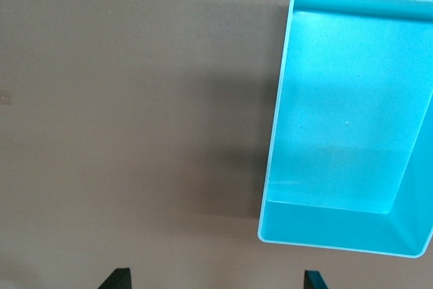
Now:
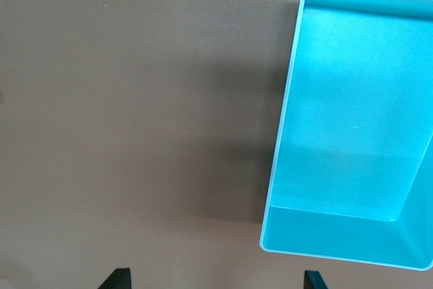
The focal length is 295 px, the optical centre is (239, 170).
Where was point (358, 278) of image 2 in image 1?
[355, 271]
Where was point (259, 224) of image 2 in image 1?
[257, 218]
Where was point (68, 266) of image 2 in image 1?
[72, 265]
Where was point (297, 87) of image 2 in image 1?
[290, 86]
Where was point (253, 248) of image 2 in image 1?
[252, 242]
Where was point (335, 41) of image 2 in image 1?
[325, 41]
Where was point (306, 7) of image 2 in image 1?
[296, 10]
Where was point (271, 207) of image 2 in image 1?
[268, 201]
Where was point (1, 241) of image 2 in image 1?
[7, 241]
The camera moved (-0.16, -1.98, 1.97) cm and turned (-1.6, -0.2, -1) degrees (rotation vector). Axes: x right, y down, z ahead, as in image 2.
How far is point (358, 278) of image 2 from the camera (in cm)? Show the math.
Match in image 1: (355, 271)
Lens distortion: small
Corrected for the turn = (355, 271) rotated by (1.6, 0.2, 1) degrees = (353, 264)
Shift in y = 264 - 278 = -14 px
Pixels from centre = 264 - 170 = 94 px
Depth = (focal length * move down - pixels from centre * move ahead) / shift = (295 * (-1.98) - 94 * 1.97) / (-14) = (-584.1 - 185.18) / (-14) = -769.28 / (-14) = 54.9 cm
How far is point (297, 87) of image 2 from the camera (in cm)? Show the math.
Match in image 1: (290, 86)
Lens distortion: small
Corrected for the turn = (290, 86) rotated by (1.6, 0.2, 1) degrees = (293, 78)
Shift in y = 78 - 87 = -9 px, too small to triangulate
Depth by eye ~ 40.7 cm
